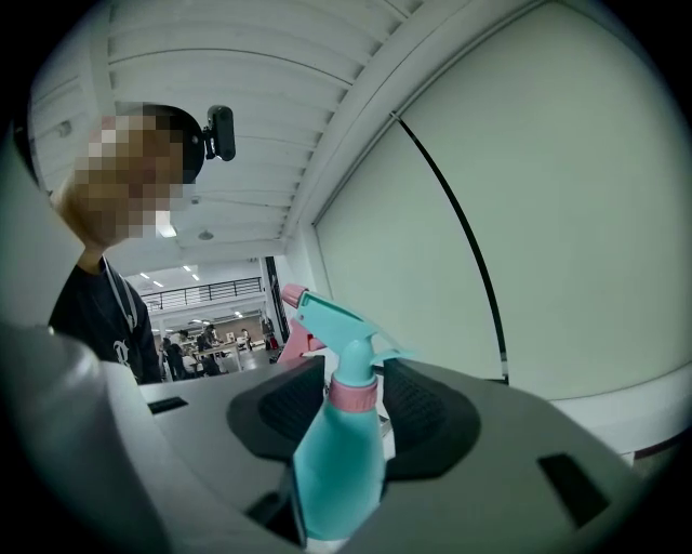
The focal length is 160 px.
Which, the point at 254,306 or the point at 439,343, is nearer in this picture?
the point at 439,343

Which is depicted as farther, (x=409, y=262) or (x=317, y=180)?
(x=317, y=180)

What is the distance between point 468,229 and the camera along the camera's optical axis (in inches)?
31.16

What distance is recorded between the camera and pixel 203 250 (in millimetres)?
2299

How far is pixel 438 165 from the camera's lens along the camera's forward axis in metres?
0.844

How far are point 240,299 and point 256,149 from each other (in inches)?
297.27

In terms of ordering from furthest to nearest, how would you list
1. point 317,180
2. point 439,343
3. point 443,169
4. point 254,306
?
point 254,306 → point 317,180 → point 439,343 → point 443,169

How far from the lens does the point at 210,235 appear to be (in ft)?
5.347

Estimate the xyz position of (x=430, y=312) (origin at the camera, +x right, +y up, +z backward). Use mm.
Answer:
(571, -247, -1075)

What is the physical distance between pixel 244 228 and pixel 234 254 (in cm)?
62.1

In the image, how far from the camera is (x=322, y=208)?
2.027 meters

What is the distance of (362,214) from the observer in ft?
4.893

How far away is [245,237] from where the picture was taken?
2.582 meters

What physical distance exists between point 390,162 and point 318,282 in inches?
64.34

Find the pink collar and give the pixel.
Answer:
(353, 395)

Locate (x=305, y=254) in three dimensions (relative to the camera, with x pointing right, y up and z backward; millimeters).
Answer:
(-642, 322, -2278)

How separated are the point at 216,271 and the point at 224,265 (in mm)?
439

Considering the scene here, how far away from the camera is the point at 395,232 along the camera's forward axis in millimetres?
1226
